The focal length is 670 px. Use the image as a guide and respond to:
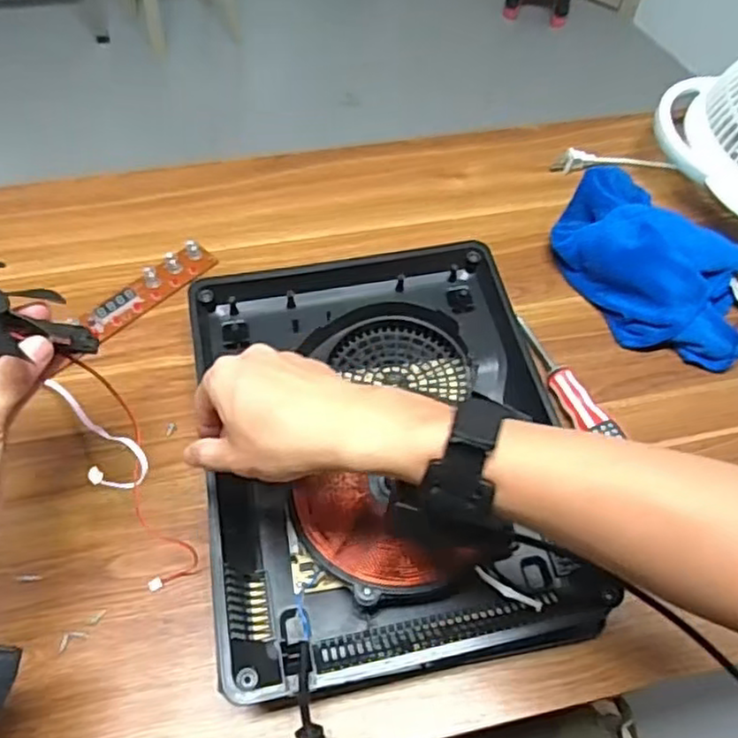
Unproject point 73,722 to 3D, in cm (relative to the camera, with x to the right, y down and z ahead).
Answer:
(-19.7, 23.6, 45.3)

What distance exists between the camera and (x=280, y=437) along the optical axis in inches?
13.76

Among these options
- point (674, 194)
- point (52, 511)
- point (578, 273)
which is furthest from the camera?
point (674, 194)

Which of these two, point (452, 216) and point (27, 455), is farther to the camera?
point (452, 216)

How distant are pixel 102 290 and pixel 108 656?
0.326m

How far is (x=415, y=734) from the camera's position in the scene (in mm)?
452

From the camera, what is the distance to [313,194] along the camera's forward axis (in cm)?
73.6

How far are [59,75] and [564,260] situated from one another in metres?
2.178

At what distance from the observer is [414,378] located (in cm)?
58.8

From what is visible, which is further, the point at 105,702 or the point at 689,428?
the point at 689,428

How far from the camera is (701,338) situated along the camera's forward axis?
61.9 centimetres

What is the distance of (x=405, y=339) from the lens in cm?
61.3

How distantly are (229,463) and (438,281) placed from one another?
1.087ft

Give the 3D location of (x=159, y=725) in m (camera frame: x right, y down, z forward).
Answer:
(-0.141, 0.239, 0.454)

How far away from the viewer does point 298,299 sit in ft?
1.995

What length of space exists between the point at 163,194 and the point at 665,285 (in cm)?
52.3

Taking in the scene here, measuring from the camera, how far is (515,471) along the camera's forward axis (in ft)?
1.045

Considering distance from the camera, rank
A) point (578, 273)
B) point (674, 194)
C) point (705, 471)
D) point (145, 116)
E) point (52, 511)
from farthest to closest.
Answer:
point (145, 116), point (674, 194), point (578, 273), point (52, 511), point (705, 471)

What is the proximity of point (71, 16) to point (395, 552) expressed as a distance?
7.633 ft

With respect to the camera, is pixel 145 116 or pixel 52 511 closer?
pixel 52 511

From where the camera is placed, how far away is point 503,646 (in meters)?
0.487

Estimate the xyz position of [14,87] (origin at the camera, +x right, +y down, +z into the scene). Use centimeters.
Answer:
(-117.5, -93.2, 225.3)

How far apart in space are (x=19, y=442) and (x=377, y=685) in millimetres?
340
